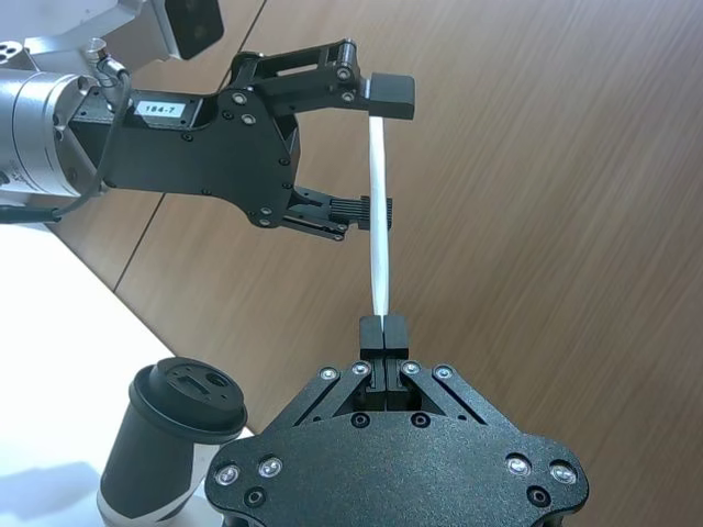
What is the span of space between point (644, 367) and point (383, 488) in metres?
0.34

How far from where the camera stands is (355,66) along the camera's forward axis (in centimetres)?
17.1

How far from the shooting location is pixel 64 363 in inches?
17.23

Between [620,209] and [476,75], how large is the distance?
20.8cm

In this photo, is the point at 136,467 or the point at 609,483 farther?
the point at 609,483

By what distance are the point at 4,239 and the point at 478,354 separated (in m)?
0.71

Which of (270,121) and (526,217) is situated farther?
(526,217)

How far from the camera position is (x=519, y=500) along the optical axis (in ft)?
0.31

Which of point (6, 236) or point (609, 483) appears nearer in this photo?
point (609, 483)

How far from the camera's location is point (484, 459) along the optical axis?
0.343ft

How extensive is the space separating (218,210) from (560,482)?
57.7cm

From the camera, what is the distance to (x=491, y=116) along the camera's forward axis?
451 mm

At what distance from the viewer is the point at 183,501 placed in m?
0.32

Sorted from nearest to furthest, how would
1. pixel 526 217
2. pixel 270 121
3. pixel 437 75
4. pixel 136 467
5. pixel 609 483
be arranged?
pixel 270 121 < pixel 136 467 < pixel 609 483 < pixel 526 217 < pixel 437 75

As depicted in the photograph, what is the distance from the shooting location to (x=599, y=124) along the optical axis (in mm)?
402

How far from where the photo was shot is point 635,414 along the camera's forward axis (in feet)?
1.12

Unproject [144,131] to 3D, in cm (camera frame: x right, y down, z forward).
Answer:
(-9.3, -5.9, 19.1)

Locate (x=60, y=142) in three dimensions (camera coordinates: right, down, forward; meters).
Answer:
(-0.132, -0.054, 0.192)

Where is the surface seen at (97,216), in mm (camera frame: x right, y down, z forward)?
(-452, -81, 755)

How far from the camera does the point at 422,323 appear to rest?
0.44m

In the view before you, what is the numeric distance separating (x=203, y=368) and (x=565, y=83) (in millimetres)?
428

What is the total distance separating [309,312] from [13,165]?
0.34 m

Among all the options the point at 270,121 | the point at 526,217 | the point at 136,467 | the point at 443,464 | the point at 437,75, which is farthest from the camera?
the point at 437,75
